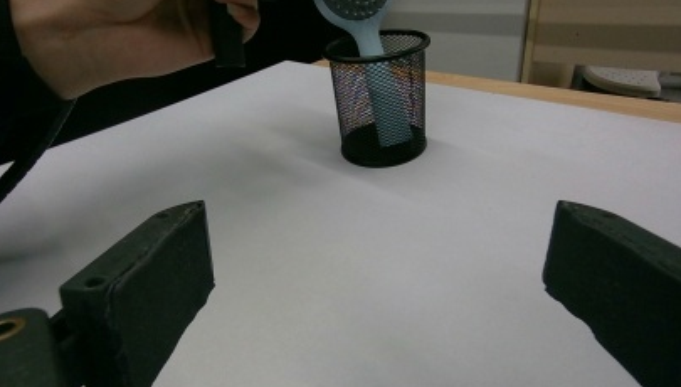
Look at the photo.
<question>Between the spot at pixel 570,182 and the spot at pixel 106,221, which is nearer the lens?</question>
<answer>The spot at pixel 570,182</answer>
<question>Which is closer to the camera if you compare the spot at pixel 10,56 and the spot at pixel 654,249?</question>
<answer>The spot at pixel 654,249</answer>
<question>From where this photo was taken, how far away is the cup at 384,108, in centimetres?</question>
<answer>Approx. 29.6 centimeters</answer>
<question>Please tell me the depth of the spot at pixel 37,32 as seen from the camera. Give it in centimetres.</question>
<answer>Approx. 23.0 centimeters</answer>
